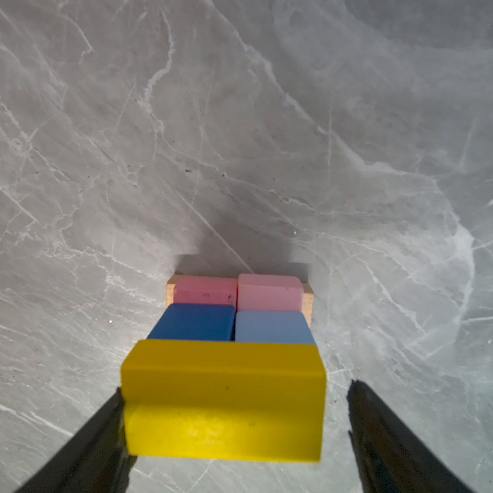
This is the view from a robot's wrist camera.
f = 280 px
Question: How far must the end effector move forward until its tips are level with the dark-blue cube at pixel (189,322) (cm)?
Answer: 2.2

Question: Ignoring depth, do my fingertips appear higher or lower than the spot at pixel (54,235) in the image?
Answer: lower

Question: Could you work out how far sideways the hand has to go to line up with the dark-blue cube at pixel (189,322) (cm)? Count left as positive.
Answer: +2.1

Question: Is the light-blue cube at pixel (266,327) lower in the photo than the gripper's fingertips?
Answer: no

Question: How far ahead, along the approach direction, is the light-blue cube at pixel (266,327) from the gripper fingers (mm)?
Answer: 22

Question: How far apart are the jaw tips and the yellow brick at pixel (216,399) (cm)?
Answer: 1.5

